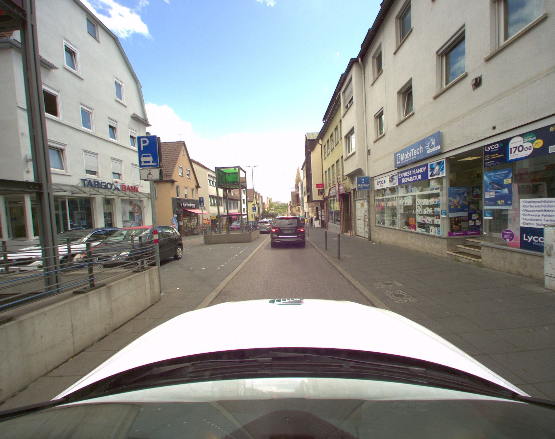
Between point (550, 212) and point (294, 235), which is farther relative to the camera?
point (294, 235)

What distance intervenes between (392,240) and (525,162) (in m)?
4.93

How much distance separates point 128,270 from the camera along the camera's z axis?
3.52 m

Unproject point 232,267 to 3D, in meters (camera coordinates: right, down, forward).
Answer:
(-1.45, 1.52, 6.93)

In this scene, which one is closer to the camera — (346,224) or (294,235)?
(294,235)

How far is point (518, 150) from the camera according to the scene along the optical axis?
13.3 ft

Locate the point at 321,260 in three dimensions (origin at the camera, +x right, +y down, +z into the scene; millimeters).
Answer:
(1611, 1492, 7730)

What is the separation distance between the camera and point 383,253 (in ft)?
25.1

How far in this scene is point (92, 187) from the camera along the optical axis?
13.4m

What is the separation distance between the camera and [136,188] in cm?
1726

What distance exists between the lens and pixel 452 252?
231 inches

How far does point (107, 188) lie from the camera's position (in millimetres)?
14384

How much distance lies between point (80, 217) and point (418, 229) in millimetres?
18299

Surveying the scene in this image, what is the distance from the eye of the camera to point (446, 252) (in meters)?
6.03

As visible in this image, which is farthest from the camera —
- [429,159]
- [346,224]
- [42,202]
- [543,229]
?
[346,224]

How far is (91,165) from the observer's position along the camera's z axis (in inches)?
561

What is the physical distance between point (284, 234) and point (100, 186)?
12.4 metres

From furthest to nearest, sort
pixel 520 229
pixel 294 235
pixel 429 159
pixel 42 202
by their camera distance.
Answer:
pixel 294 235, pixel 429 159, pixel 520 229, pixel 42 202

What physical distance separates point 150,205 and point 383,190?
63.6 ft

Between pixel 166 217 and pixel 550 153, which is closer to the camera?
pixel 550 153

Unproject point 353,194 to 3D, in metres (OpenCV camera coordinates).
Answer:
(5.14, -1.62, 14.03)

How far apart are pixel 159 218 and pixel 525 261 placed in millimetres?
26755

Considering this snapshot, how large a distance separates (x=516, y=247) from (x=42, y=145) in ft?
27.5
